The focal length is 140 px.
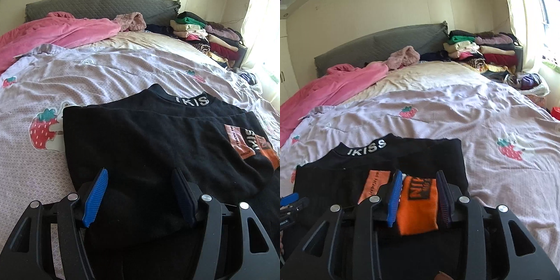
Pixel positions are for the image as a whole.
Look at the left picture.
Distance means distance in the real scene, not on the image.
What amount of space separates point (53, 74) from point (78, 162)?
25.8 centimetres

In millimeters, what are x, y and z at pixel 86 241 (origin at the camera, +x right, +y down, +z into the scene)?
(-43, 81, 81)

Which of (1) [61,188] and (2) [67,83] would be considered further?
(2) [67,83]

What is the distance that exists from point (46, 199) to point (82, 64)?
295 mm

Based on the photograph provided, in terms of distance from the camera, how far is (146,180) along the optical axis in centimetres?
11.2

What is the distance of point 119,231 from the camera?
84mm

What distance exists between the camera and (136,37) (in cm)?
81.6

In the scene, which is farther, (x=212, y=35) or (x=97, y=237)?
(x=212, y=35)

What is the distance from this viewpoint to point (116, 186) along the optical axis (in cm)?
10.8

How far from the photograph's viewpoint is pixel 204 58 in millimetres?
728

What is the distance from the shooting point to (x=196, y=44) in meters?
1.175

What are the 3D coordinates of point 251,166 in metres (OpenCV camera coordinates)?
(0.169, 0.041, 0.153)

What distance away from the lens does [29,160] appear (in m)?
0.120

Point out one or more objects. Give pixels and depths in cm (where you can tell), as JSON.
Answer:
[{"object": "orange cuff", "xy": [268, 156]}, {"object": "lilac strawberry sheet", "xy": [99, 70], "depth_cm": 25.6}, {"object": "pink blanket", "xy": [32, 33]}]

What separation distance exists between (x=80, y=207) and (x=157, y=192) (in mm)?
63

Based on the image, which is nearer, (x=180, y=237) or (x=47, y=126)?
(x=180, y=237)

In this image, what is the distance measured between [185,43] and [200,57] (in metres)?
0.518

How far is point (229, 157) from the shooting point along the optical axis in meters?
0.153
